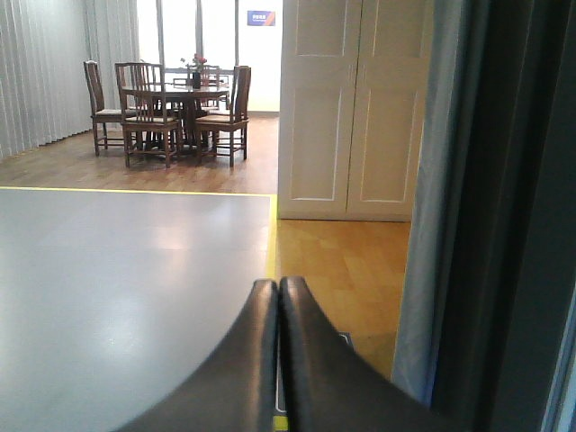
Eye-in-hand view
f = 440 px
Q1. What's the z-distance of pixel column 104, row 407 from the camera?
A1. Approx. 139 cm.

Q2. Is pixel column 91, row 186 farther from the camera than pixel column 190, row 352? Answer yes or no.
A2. Yes.

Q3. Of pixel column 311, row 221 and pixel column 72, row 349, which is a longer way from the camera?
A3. Pixel column 311, row 221.

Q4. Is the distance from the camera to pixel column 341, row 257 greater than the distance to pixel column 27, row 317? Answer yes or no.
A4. Yes.

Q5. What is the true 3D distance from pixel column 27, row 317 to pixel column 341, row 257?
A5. Approx. 148 cm.

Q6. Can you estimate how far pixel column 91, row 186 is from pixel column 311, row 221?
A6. Approx. 196 cm.

